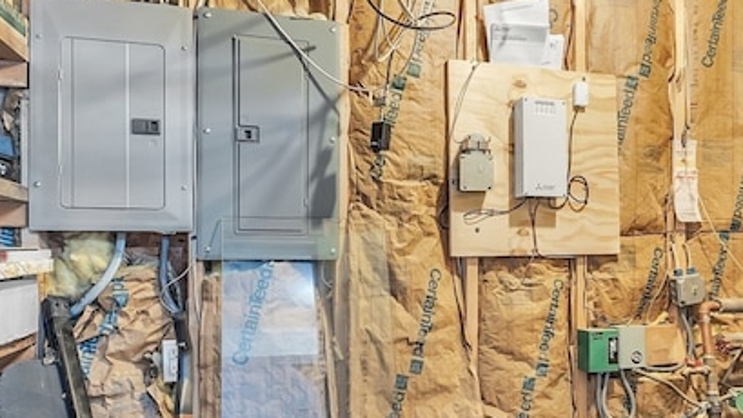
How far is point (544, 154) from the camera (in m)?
1.94
